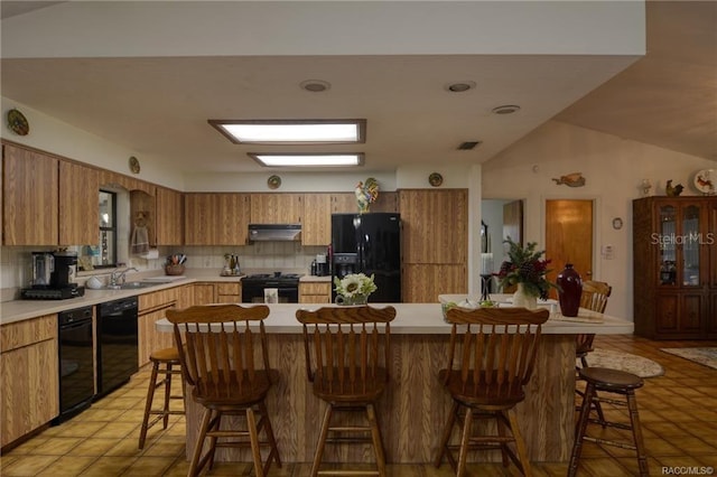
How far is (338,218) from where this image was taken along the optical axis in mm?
5305

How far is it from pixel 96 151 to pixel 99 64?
1.91 metres

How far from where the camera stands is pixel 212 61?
229cm

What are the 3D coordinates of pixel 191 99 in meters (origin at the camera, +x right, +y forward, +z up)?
(-1.18, 2.88, 0.99)

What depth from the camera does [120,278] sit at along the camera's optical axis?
4.42 m

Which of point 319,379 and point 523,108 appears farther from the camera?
point 523,108

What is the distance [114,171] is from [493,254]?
6.48m

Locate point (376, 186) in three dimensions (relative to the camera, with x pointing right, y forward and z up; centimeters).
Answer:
(25, 560, 72)

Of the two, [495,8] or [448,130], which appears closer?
[495,8]

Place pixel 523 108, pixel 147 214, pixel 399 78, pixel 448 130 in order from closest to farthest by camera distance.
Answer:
pixel 399 78 → pixel 523 108 → pixel 448 130 → pixel 147 214

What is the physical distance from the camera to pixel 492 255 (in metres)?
7.95

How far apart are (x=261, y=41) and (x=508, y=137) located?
2.59 meters

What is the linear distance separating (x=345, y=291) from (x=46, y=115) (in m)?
2.88

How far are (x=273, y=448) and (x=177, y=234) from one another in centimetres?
412

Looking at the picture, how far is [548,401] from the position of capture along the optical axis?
2.44 metres

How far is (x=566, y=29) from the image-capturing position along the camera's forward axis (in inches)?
87.0

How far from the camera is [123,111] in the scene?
10.4 feet

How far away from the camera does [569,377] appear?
2.42m

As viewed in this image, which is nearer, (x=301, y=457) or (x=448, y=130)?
(x=301, y=457)

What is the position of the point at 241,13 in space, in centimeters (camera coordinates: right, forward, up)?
(-64, 222, 123)

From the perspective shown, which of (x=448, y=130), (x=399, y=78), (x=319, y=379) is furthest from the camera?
(x=448, y=130)

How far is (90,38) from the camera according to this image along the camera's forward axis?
2.25 m

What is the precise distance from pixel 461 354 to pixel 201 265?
15.6 feet
